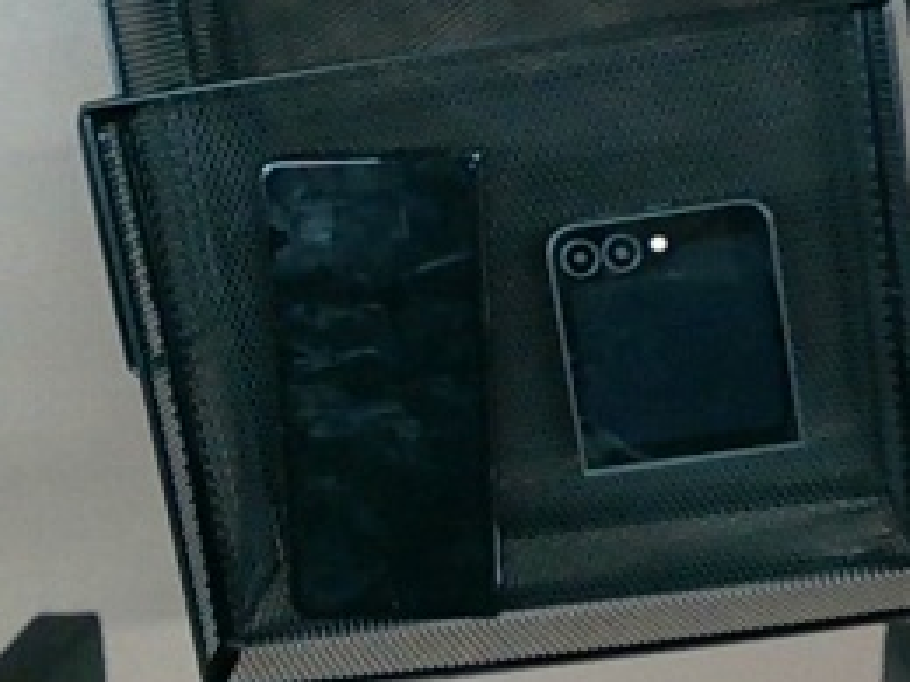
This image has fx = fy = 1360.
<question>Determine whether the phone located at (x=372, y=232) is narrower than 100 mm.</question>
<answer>Yes</answer>
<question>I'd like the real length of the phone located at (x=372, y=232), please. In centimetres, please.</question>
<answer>Approximately 15.4 cm</answer>
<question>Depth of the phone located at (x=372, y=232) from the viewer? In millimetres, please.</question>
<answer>Approximately 431 mm</answer>
